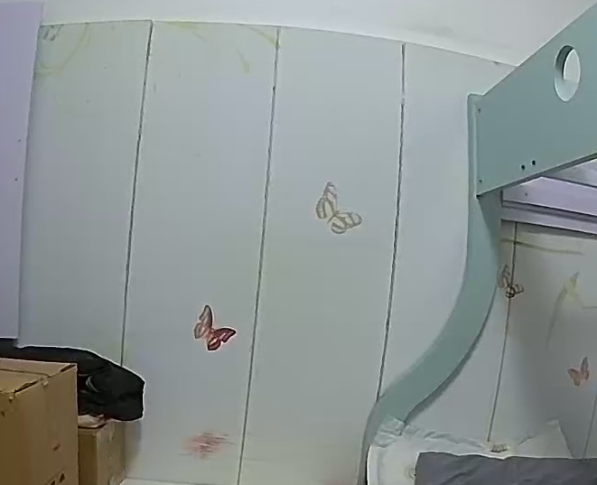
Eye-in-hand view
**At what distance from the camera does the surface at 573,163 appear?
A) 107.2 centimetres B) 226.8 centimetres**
A

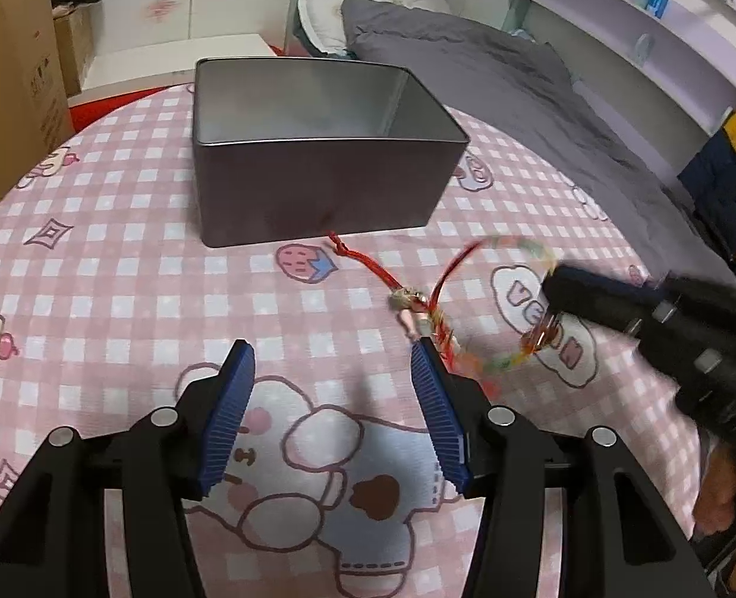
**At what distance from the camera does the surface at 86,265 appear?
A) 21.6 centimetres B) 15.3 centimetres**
B

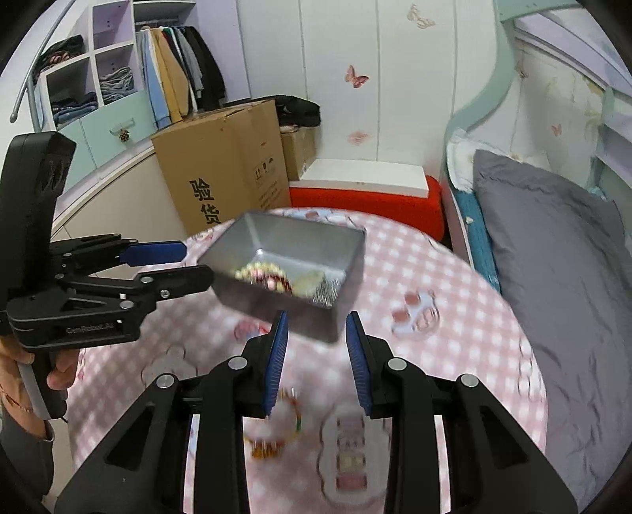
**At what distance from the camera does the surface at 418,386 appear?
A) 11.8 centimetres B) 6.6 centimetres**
B

